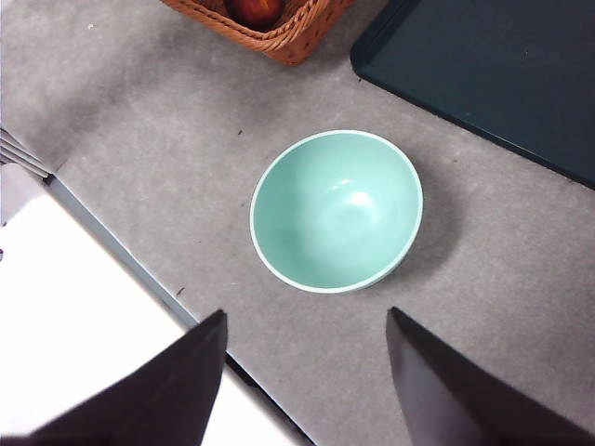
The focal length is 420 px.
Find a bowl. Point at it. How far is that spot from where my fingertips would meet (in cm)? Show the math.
Where the fingertips would meet: pixel (308, 322), depth ≈ 12.3 cm
Bowl: pixel (337, 210), depth ≈ 33.7 cm
Ahead = object depth − fingertip depth = 33.7 − 12.3 = 21.4 cm
Right of the fingertips ≈ 2.5 cm
Down from the fingertips ≈ -3.9 cm
Total distance = √(ahead² + right² + down²) = √(21.4² + 2.5² + (-3.9)²) = 21.9 cm
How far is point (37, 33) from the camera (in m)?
0.566
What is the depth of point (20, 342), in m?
0.387
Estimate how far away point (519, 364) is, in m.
0.267
